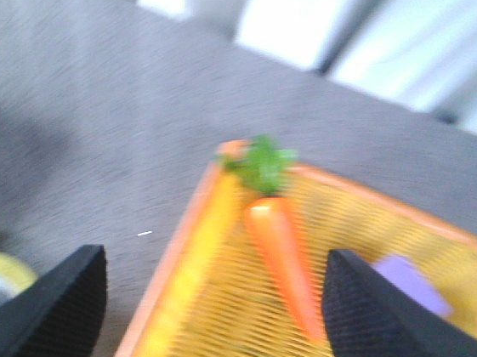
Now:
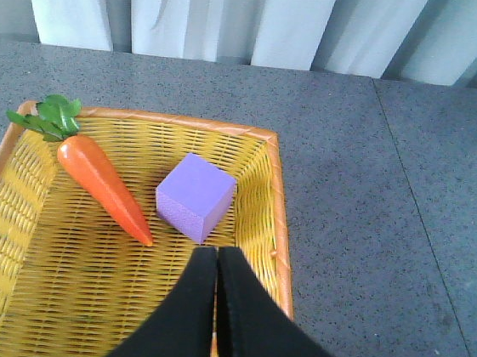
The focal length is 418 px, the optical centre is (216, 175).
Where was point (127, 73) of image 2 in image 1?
[319, 107]
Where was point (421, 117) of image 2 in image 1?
out of view
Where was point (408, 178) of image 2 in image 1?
out of view
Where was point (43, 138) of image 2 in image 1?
[235, 184]
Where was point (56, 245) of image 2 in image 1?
[217, 310]
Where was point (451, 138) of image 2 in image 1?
out of view
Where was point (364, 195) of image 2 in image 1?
out of view
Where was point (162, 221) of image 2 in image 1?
hidden
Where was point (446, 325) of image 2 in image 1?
out of view
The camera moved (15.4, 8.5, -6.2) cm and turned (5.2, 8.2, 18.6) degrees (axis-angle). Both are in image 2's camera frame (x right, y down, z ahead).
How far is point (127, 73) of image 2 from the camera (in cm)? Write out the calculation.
In image 1: (319, 107)
Lens distortion: small
Without the rotation = (319, 107) rotated by (-5.2, -8.2, -18.6) degrees = (237, 127)
Parallax in x = 237 − 127 = 110 px
Pixels from centre = 237 − 216 = 21 px
Depth = (focal length × move right − pixels from centre × move ahead) / parallax = (418 × 15.4 − 21 × (-6.2)) / 110 = (6437.2 − (-130.2)) / 110 = 6567.4 / 110 = 59.7 cm
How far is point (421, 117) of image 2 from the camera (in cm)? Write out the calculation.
In image 1: out of view, so can't triangulate
Estimated depth ≈ 63.8 cm
